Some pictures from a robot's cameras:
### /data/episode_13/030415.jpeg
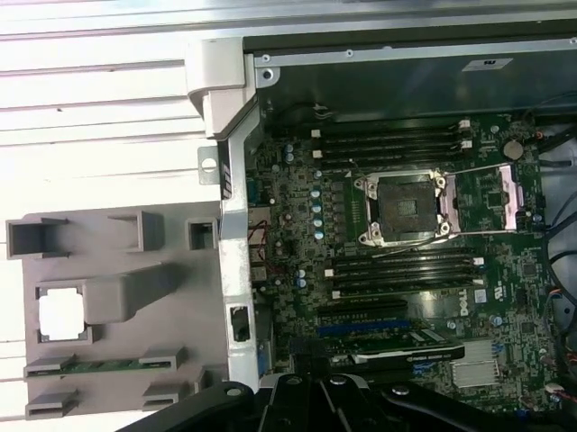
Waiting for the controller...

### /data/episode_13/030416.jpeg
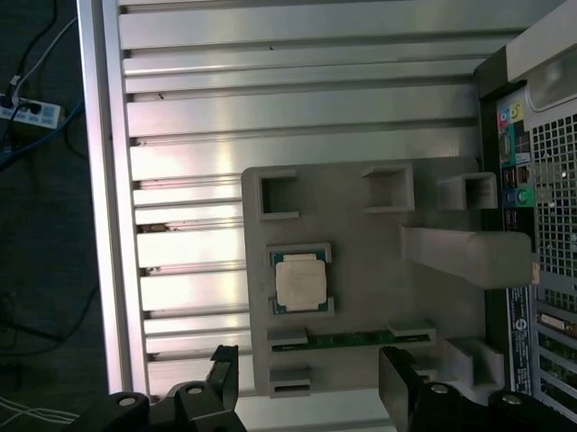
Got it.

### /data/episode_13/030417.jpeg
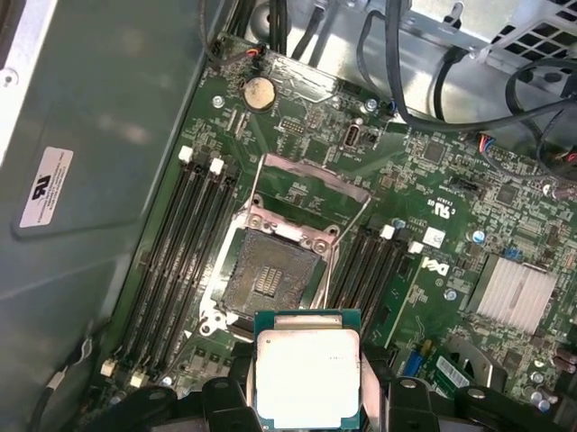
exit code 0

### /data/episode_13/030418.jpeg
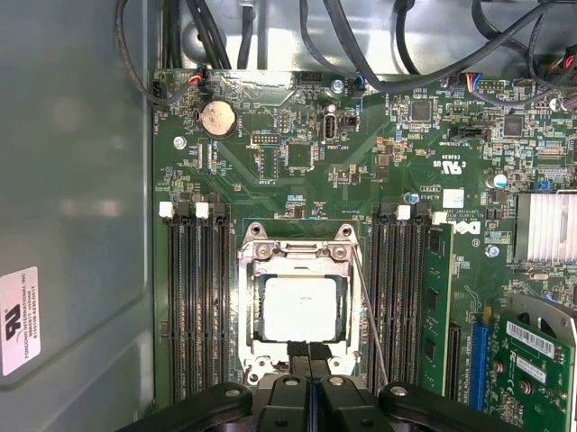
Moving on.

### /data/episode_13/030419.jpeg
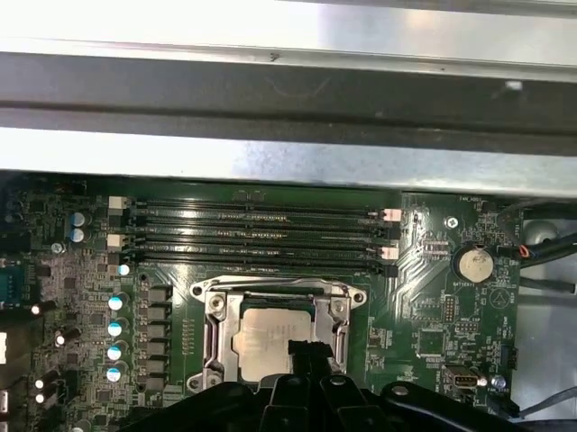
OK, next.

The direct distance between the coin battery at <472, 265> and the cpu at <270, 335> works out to 12.4 cm.
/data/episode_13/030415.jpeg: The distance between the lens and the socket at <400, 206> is 35.8 cm.
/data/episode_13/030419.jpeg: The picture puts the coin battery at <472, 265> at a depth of 20.6 cm.
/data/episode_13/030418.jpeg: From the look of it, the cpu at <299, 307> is 21.8 cm from the camera.
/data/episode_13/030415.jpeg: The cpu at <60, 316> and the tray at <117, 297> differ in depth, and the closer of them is the tray.
